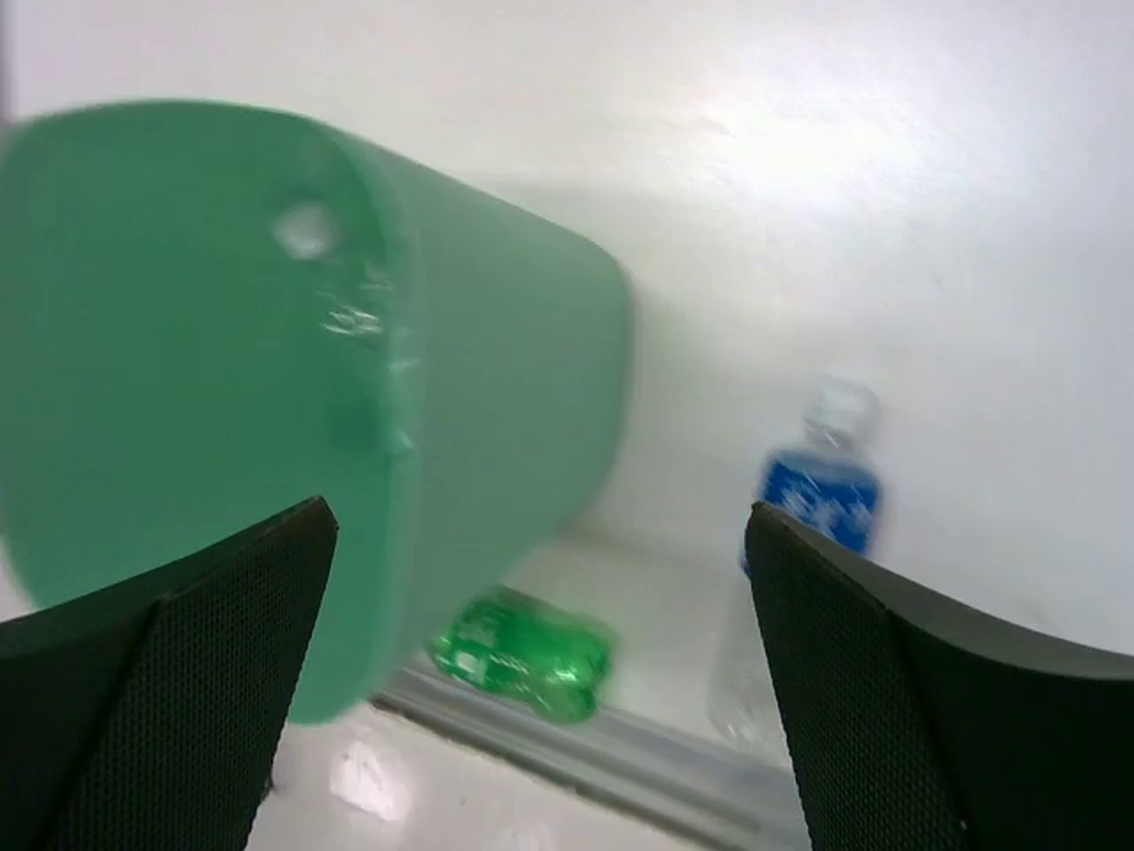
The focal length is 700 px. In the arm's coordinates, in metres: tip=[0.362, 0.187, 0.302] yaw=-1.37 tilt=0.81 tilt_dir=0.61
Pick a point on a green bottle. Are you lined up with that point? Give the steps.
Green bottle: at (514, 646)
Going straight down, the gripper lands at: (749, 393)
Gap right in the picture ≈ -0.134 m
Gap up in the picture ≈ -0.166 m
Picture right, in the arm's axes = (cos(yaw), sin(yaw)) = (cos(-1.37), sin(-1.37)) = (0.199, -0.980)
Picture up, in the arm's axes = (-sin(yaw), cos(yaw)) = (0.980, 0.199)
Move = gap right · picture right + gap up · picture up = -0.134 · (0.199, -0.980) + (-0.166) · (0.980, 0.199) = (-0.189, 0.098) m
New position = tip + move = (0.362, 0.187) + (-0.189, 0.098) = (0.173, 0.285) m
Distance to move = √((-0.189)² + 0.098²) = 0.213 m
Lined up (within 0.02 m)? 0.213 ≥ 0.02, so no
